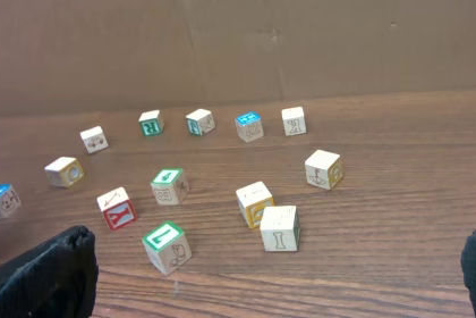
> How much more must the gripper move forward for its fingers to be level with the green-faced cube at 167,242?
about 17.7cm
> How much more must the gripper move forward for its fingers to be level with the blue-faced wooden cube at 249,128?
about 39.8cm
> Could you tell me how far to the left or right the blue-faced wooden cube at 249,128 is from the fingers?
5.8cm left
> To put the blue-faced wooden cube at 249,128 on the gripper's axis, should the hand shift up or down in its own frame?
down
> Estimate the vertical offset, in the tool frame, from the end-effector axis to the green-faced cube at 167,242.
17.1cm down
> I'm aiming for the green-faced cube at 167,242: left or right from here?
left
